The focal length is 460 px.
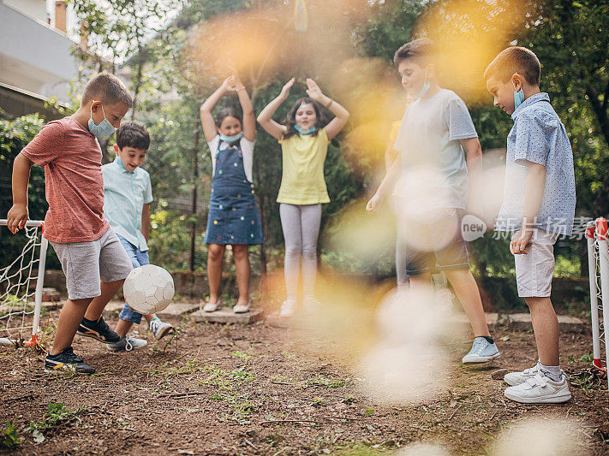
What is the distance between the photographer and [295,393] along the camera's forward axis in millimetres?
2389

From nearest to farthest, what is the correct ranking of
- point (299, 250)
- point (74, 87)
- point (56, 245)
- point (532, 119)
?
point (532, 119), point (56, 245), point (299, 250), point (74, 87)

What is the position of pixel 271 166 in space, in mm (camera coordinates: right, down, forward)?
(-373, -691, 5191)

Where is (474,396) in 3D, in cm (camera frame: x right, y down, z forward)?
(84, 83, 228)

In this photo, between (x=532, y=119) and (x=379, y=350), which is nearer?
(x=532, y=119)

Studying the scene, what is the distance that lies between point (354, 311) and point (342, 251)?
0.73m

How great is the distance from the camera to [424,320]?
138 inches

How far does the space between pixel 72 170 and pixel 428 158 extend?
2233mm

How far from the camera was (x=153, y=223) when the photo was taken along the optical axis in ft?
17.7

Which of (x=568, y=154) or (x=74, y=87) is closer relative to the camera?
(x=568, y=154)

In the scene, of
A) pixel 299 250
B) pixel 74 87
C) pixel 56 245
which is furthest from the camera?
pixel 74 87

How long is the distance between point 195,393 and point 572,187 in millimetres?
2156

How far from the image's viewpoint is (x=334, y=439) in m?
1.84

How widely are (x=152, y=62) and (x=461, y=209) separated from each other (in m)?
4.48

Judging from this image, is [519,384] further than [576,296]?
No

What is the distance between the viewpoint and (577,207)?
242 inches

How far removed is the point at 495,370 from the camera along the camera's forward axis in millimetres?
2754

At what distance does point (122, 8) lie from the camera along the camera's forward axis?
5283 millimetres

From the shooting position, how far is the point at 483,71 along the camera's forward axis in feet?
13.8

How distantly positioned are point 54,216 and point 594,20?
16.4 feet

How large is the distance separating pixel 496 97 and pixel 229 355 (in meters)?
2.30

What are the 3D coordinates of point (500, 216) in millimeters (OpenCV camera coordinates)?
(1022, -63, 2405)

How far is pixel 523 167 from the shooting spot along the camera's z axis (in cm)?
234
